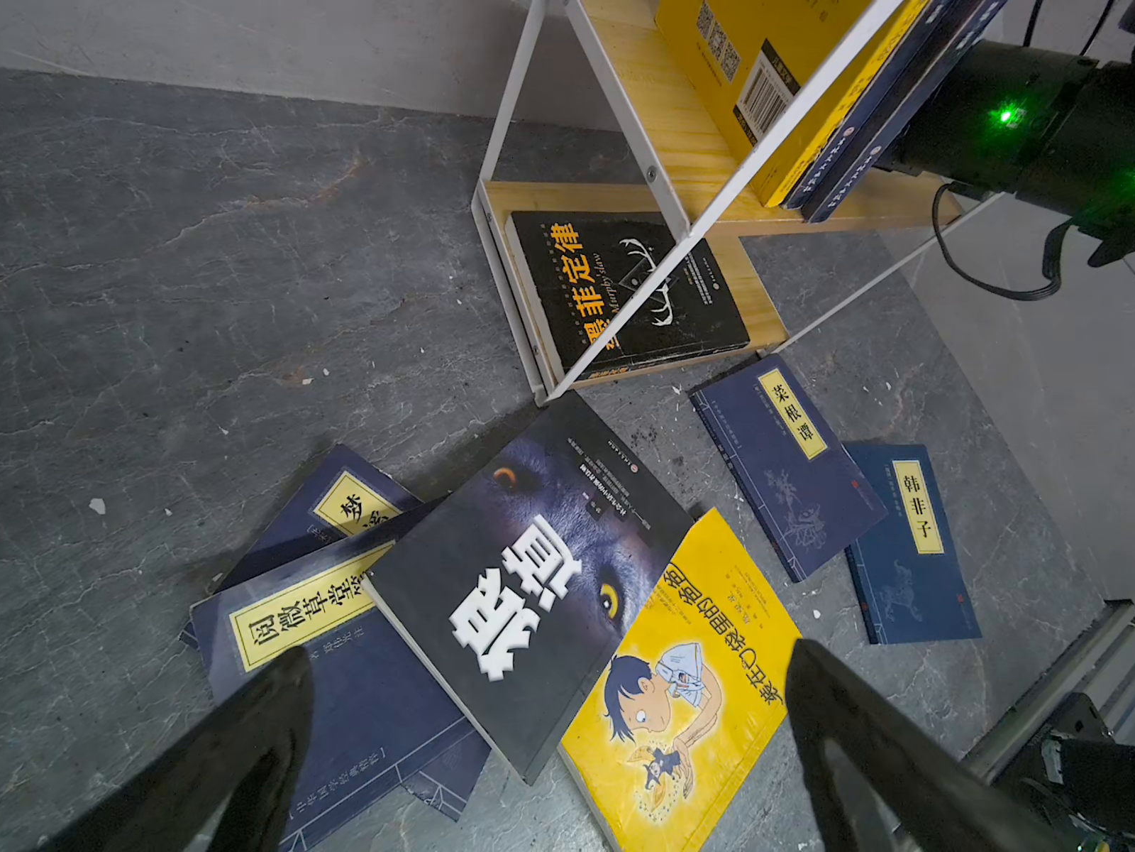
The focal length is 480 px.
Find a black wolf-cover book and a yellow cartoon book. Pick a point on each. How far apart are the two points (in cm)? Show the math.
Black wolf-cover book: pixel (513, 590), depth ≈ 30.2 cm
Yellow cartoon book: pixel (678, 720), depth ≈ 32.8 cm
Gap across the image ≈ 14.6 cm
Depth gap = 32.8 - 30.2 = 2.6 cm
Total distance = √(gap across the image² + depth gap²) = √(14.6² + 2.6²) = 14.8 cm
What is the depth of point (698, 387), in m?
0.484
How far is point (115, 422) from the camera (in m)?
0.292
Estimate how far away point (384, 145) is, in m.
0.454
